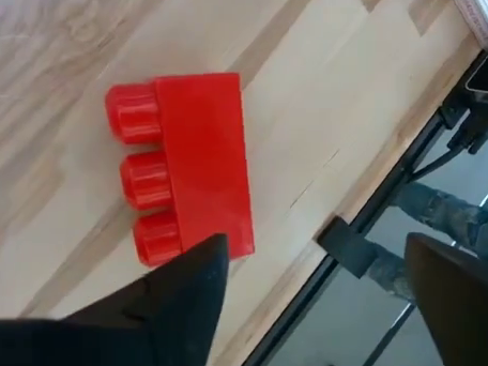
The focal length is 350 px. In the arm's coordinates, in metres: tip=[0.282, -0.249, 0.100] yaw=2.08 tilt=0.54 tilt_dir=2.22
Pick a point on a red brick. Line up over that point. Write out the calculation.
Red brick: pixel (194, 161)
Where the gripper would land: (233, 186)
Error right in the image ≈ -0.018 m
Error up in the image ≈ 0.015 m
Image right, in the arm's axes = (cos(yaw), sin(yaw)) = (cos(2.08), sin(2.08)) = (-0.487, 0.873)
Image up, in the arm's axes = (-sin(yaw), cos(yaw)) = (-0.873, -0.487)
Move = error right × image right + error up × image up = -0.018 × (-0.487, 0.873) + 0.015 × (-0.873, -0.487) = (-0.004, -0.023) m
New position = tip + move = (0.282, -0.249) + (-0.004, -0.023) = (0.278, -0.272) m
Distance to move = √((-0.004)² + (-0.023)²) = 0.023 m
Lined up to begin with (within 0.02 m)? 0.023 ≥ 0.02, so no
